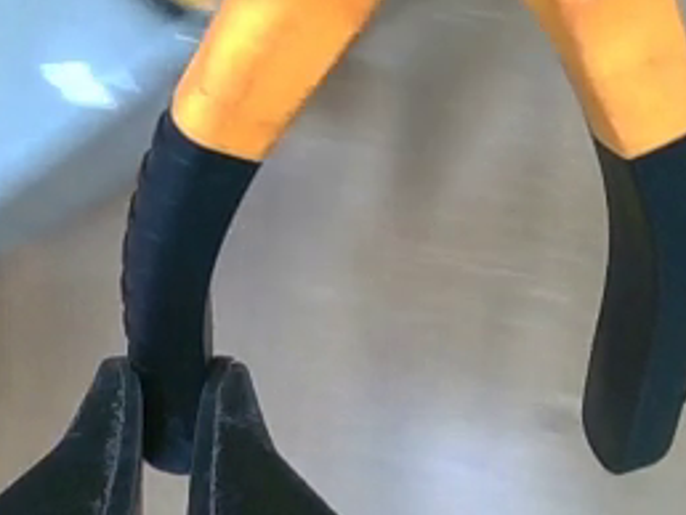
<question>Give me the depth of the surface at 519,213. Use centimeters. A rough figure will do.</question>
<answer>26 centimeters.</answer>
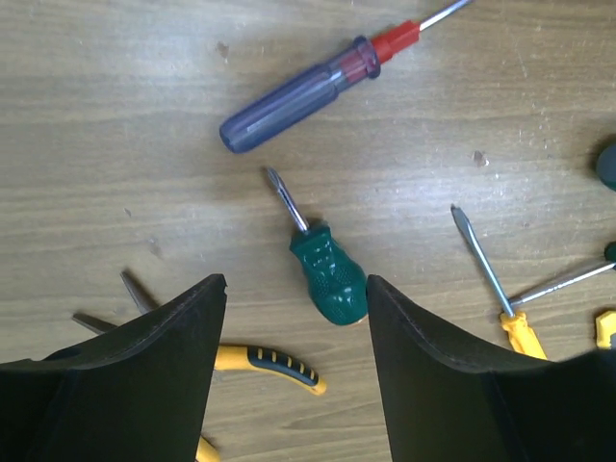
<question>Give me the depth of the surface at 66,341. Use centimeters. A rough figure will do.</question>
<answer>23 centimeters.</answer>
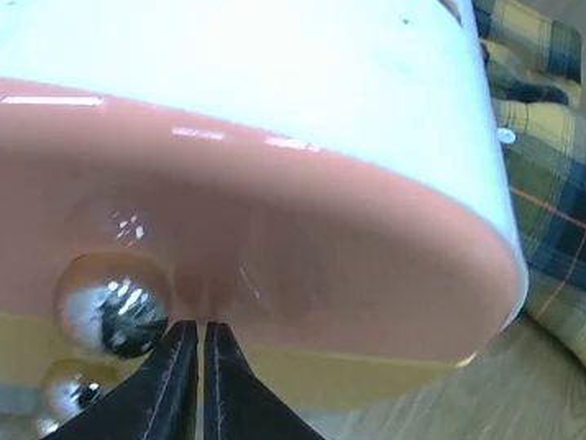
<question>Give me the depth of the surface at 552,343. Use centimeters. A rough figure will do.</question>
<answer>44 centimeters.</answer>
